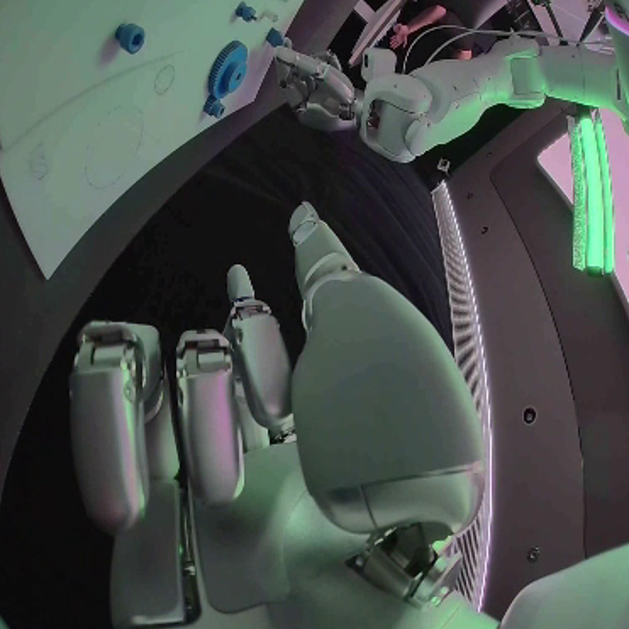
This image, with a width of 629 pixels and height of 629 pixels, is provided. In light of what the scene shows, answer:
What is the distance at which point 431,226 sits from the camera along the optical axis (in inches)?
86.96

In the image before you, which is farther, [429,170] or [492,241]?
[429,170]

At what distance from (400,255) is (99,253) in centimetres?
159.1

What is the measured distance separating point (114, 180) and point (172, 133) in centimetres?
8.1

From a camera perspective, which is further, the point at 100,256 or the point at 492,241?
the point at 492,241

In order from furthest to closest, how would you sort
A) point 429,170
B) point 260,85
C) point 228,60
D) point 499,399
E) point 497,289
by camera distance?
point 429,170
point 497,289
point 499,399
point 260,85
point 228,60

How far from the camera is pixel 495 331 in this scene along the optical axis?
53.76 inches

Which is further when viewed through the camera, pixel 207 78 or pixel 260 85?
pixel 260 85

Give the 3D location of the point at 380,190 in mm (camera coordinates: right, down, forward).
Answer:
(516, -762, 1635)

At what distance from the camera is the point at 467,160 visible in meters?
2.398

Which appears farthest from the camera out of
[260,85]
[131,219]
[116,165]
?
[260,85]

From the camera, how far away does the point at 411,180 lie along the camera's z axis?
2290 millimetres

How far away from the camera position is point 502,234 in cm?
159.0

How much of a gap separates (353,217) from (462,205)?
1.829 metres

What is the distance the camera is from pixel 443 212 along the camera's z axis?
7.966 feet

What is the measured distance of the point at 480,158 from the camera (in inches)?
85.30

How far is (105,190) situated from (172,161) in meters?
0.134

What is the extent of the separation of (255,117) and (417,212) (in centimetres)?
203.0

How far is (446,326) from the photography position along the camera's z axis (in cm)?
163.0

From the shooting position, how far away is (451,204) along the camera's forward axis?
2.374 metres

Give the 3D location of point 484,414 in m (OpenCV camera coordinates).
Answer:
(1.076, 0.509, 1.179)

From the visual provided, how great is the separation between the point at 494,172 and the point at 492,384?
1.922 m

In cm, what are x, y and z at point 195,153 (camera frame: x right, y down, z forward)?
(-18.6, -20.4, 29.8)
